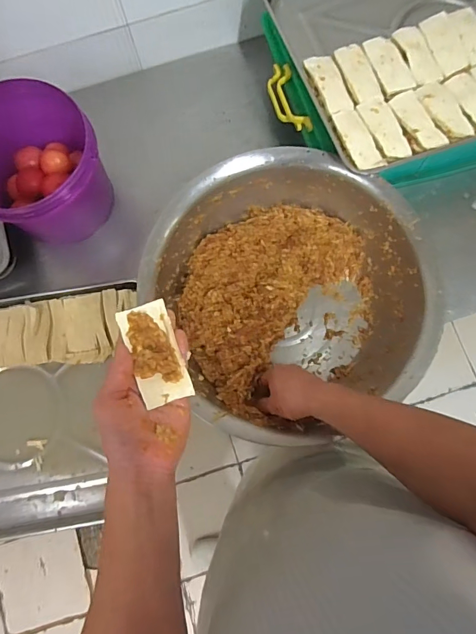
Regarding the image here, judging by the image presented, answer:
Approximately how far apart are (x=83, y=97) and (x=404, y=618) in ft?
2.97

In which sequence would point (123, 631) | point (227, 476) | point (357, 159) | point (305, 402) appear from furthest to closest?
point (227, 476) > point (357, 159) > point (305, 402) > point (123, 631)

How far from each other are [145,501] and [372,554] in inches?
8.27

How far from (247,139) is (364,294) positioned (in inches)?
16.51

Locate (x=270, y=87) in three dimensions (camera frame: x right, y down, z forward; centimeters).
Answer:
(6.0, -42.0, 76.1)

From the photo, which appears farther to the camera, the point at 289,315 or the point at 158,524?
the point at 289,315

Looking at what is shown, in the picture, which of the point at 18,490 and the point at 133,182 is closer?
the point at 18,490

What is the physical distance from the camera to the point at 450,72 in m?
0.71

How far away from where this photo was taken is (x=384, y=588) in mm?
287

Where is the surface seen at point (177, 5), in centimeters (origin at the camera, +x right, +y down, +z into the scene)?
(-11.9, -61.5, 82.1)

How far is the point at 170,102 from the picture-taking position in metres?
0.85

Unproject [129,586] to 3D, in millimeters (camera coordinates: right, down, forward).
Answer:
(-97, 240, 370)

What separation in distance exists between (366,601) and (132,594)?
0.21 meters

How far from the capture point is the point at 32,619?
1.37 meters

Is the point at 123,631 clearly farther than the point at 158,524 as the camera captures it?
No

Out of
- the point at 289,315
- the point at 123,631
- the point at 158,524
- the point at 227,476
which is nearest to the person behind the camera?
the point at 123,631

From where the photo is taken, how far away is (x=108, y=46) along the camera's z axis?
0.82 meters

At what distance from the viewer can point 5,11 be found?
0.72 meters

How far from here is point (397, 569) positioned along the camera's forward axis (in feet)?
0.99

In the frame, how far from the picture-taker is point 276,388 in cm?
61.2

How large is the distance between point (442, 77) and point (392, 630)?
801 millimetres

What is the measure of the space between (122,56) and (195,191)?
1.250 ft

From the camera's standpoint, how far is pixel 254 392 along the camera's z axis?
684 mm
